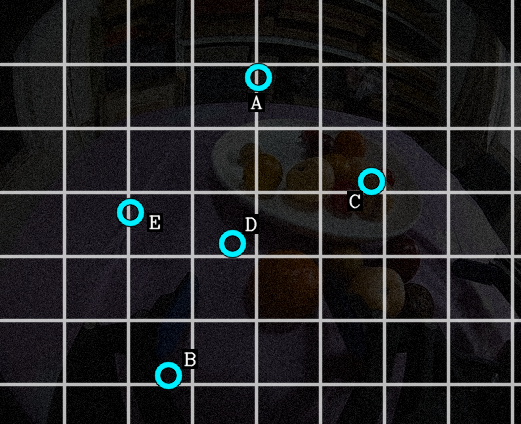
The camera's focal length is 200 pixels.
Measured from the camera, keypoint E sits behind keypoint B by 9.5 cm.
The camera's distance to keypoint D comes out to 16.6 cm.
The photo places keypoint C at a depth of 17.4 cm.
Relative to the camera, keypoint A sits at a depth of 100.2 cm.
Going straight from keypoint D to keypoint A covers 123.2 cm.
